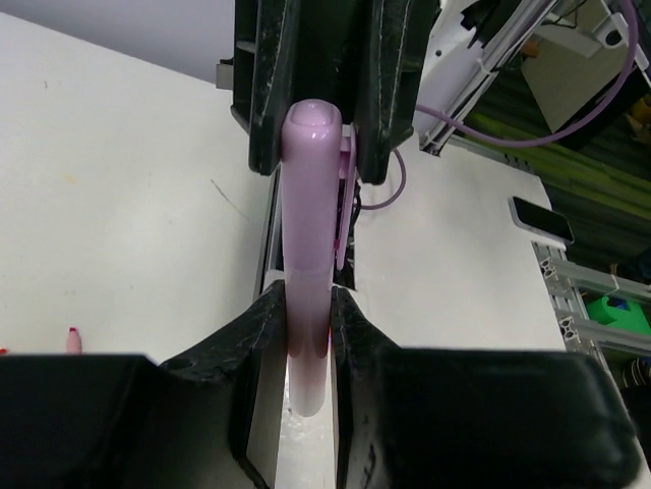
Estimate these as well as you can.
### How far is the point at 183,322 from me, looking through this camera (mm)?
447

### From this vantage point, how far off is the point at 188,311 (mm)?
456

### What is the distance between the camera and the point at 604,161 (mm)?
3235

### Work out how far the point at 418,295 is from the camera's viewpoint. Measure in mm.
600

